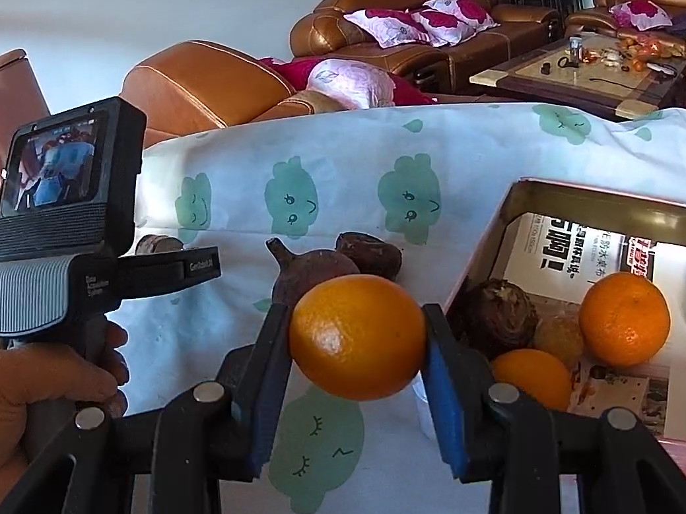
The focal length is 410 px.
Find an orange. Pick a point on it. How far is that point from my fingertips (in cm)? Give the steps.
Where the fingertips would meet: pixel (355, 322), depth ≈ 12.9 cm
Orange: pixel (356, 329), depth ≈ 9.9 cm
Ahead = object depth - fingertip depth = 9.9 - 12.9 = -3.0 cm
Right of the fingertips ≈ 0.0 cm
Down from the fingertips ≈ -0.7 cm
Straight-line distance = √(ahead² + right² + down²) = √((-3.0)² + 0.0² + (-0.7)²) = 3.1 cm
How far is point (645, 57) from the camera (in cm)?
146.1
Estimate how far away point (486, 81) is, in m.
1.532
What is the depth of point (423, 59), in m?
2.028
